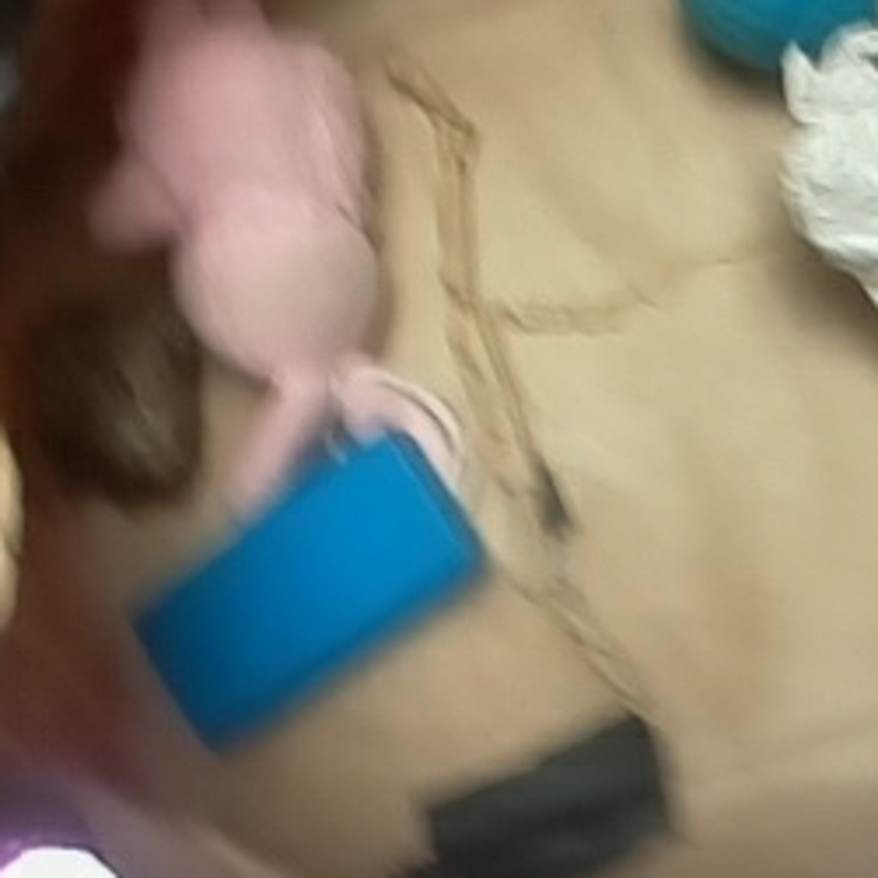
<question>real length of the block @ 313,582?</question>
<answer>Around 0.060 m</answer>
<question>Measure the width of the block @ 313,582 from the image.</question>
<answer>Around 0.029 m</answer>
<question>Need depth of the pink toy @ 253,197 from the camera.</question>
<answer>Around 0.189 m</answer>
